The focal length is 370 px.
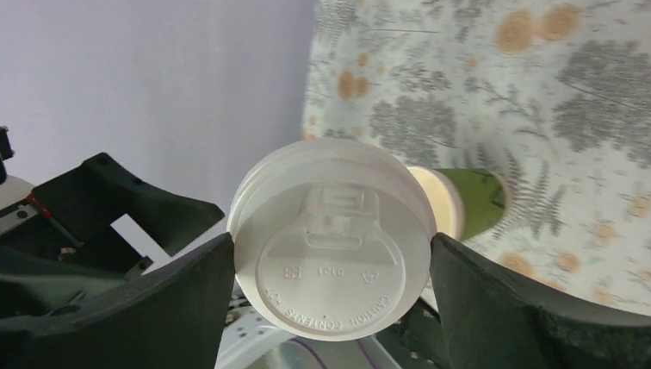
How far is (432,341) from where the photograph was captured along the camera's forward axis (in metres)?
0.487

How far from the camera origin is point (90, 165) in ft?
0.977

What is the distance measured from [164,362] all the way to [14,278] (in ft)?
0.591

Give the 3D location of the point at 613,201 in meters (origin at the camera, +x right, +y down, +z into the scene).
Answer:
(0.238, 0.014, 0.298)

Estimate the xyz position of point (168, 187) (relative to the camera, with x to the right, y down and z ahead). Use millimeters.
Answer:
(-285, 6, 681)

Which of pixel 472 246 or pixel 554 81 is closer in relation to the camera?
pixel 554 81

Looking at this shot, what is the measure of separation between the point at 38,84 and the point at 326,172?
0.573m

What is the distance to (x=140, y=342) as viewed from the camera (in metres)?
0.076

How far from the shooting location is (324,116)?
2.154 feet

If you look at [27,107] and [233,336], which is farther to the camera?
[27,107]

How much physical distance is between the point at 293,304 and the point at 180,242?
0.578 ft

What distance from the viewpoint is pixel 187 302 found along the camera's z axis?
0.325ft

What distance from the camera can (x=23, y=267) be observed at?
208 millimetres

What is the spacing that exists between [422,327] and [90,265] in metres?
0.404

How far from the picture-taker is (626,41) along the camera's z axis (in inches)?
11.09

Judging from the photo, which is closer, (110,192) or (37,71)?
(110,192)

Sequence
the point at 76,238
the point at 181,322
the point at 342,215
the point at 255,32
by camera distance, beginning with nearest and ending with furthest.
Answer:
the point at 181,322, the point at 342,215, the point at 76,238, the point at 255,32

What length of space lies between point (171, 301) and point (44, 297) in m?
0.177

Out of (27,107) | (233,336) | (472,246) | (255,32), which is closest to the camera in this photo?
(472,246)

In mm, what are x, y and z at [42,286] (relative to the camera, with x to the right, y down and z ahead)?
(-158, 57, 209)

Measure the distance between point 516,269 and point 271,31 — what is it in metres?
0.537

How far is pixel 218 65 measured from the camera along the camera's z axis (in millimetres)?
636

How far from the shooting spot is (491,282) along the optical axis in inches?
3.53
